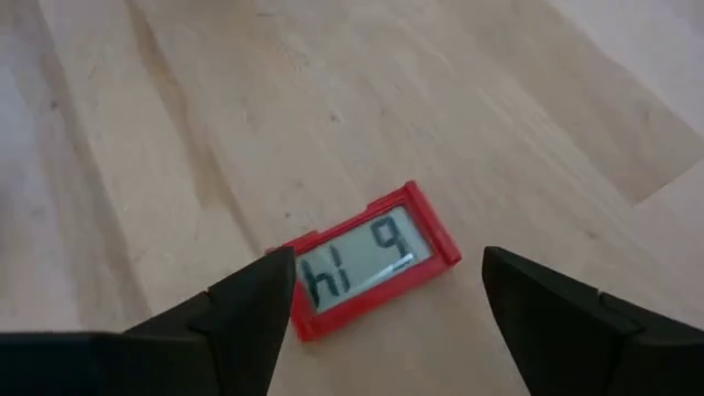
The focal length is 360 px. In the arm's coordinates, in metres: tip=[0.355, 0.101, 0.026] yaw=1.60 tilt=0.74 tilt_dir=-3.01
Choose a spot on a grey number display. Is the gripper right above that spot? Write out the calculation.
Grey number display: pixel (369, 264)
Spot straight below the gripper: (387, 271)
Gap right in the image: about -0.007 m
Gap up in the image: about 0.002 m
Image right, in the arm's axes = (cos(yaw), sin(yaw)) = (cos(1.60), sin(1.60)) = (-0.029, 1.000)
Image up, in the arm's axes = (-sin(yaw), cos(yaw)) = (-1.000, -0.029)
Move = gap right * image right + gap up * image up = -0.007 * (-0.029, 1.000) + 0.002 * (-1.000, -0.029) = (-0.002, -0.007) m
Goal = tip + move = (0.355, 0.101) + (-0.002, -0.007) = (0.353, 0.094) m
Distance to move = sqrt((-0.002)^2 + (-0.007)^2) = 0.007 m
Lined up (within 0.02 m)? 0.007 < 0.02, so yes
